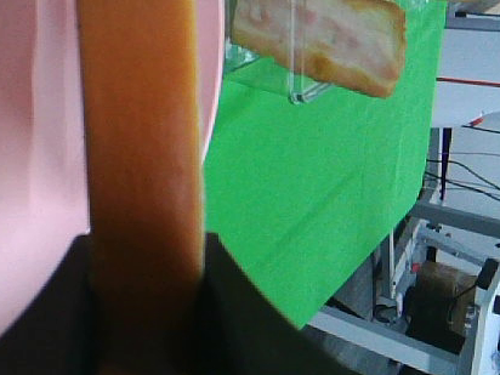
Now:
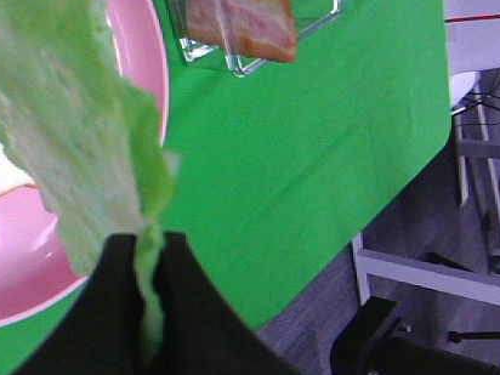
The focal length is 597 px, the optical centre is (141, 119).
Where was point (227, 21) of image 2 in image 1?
[299, 30]
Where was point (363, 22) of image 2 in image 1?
hidden
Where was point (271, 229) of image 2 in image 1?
[262, 285]
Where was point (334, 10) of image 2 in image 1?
hidden
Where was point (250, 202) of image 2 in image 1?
[249, 251]
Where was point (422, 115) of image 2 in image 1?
[404, 172]
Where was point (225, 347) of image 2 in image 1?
on the gripper
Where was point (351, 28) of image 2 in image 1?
hidden
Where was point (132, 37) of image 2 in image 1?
hidden
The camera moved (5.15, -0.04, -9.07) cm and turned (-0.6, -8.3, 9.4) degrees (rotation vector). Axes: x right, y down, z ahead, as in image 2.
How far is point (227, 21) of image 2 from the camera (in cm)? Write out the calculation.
In image 1: (299, 30)
Lens distortion: small
With the camera's turn undone = (299, 30) rotated by (0.6, 8.3, -9.4) degrees = (377, -14)
Shift in x = 377 - 227 = 150 px
Pixels from centre = 377 - 141 = 236 px
Depth = (focal length * move right - pixels from centre * move ahead) / shift = (597 * 5.15 - 236 * (-9.07)) / 150 = (3074.55 - (-2140.52)) / 150 = 5215.07 / 150 = 34.8 cm
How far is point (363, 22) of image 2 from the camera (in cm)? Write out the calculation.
In image 1: hidden, so can't triangulate
Depth by eye ≈ 56.5 cm
